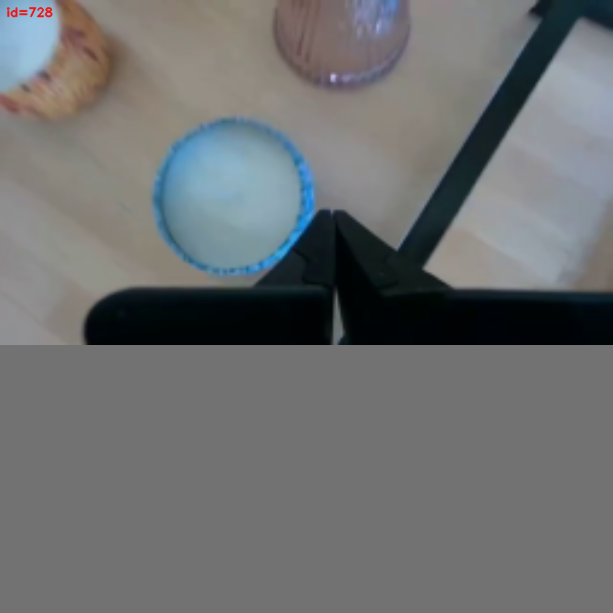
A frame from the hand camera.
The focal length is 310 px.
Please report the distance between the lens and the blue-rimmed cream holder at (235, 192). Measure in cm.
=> About 12.5 centimeters
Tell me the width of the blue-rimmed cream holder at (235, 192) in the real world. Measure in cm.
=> About 6.0 centimeters
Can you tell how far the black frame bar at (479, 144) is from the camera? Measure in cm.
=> About 12.0 centimeters
